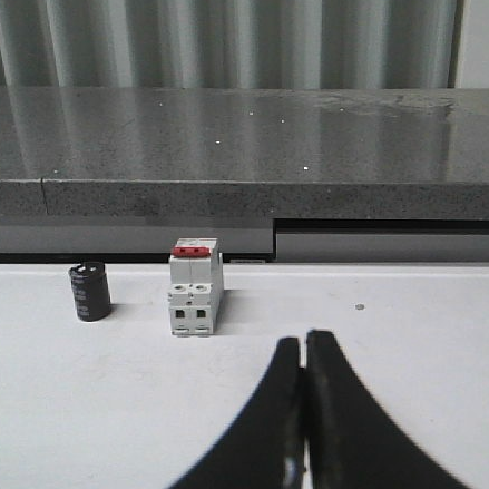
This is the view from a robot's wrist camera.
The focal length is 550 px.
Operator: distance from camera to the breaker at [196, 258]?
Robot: Roughly 18.0in.
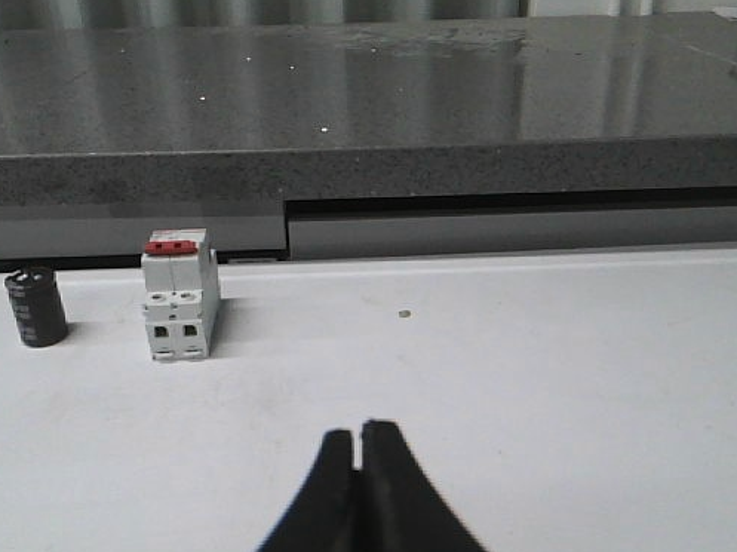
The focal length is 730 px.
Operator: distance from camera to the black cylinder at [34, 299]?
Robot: Roughly 18.3in.
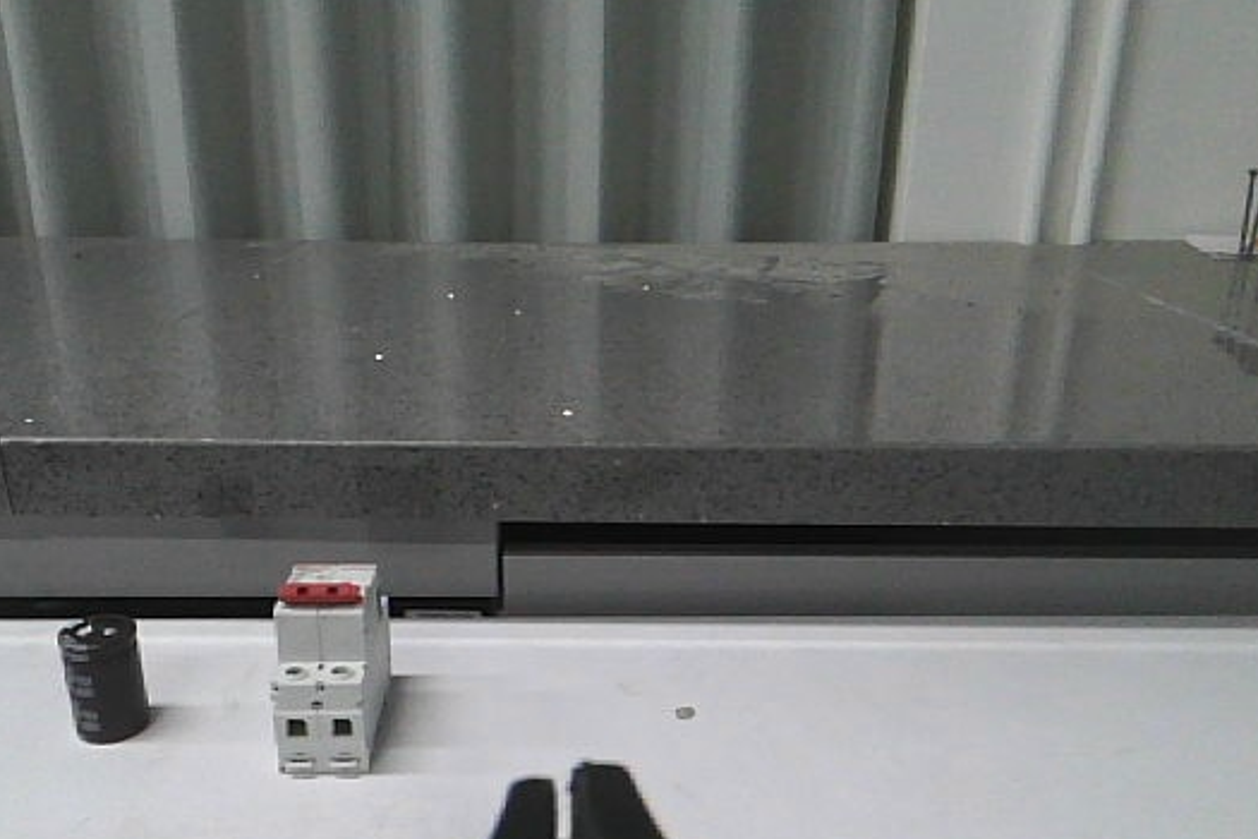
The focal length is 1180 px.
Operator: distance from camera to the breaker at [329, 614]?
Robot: Roughly 18.0in.
